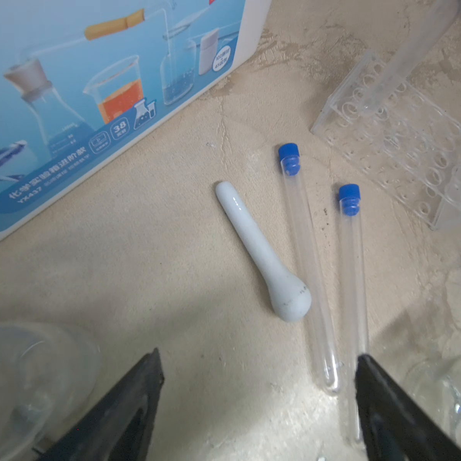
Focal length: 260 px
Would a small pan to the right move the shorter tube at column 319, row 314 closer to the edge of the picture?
No.
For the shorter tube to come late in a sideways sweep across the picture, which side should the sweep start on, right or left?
Left.
